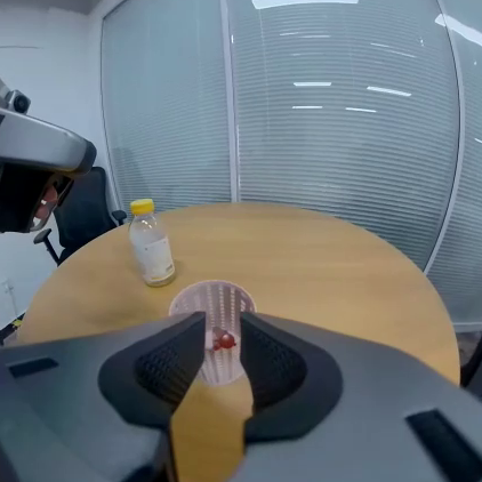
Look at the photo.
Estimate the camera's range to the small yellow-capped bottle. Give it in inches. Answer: Close to 12 in.
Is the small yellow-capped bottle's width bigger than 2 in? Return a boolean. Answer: True
